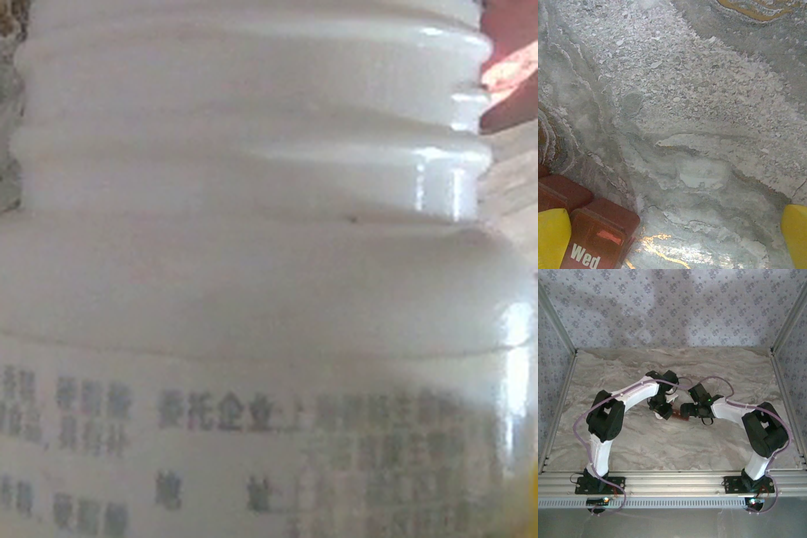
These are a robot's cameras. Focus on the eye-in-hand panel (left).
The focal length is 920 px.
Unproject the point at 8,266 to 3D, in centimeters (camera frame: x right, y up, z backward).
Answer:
(-1.8, 0.0, -6.4)

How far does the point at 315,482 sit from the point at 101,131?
27mm

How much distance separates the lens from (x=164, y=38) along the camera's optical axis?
6.0 cm

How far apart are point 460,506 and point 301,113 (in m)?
0.028

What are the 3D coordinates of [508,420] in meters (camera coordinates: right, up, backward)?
(0.017, -0.010, -0.067)

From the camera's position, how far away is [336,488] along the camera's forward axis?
2.34 inches

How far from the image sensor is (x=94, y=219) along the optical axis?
62mm

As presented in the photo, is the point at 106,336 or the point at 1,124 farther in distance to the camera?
the point at 1,124

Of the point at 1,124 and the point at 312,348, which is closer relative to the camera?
the point at 312,348

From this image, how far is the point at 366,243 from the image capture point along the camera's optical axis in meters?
0.061

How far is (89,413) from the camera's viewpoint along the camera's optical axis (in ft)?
0.195

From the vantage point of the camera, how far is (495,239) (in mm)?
69

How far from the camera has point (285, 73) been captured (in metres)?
0.060

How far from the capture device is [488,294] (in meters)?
0.065

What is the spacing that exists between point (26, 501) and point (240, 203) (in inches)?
0.96

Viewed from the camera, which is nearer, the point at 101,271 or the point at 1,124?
the point at 101,271

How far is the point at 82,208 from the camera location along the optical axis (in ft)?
0.206

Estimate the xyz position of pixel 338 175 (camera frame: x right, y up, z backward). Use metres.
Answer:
(0.005, 0.006, -0.061)

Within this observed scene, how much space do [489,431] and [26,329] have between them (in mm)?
32
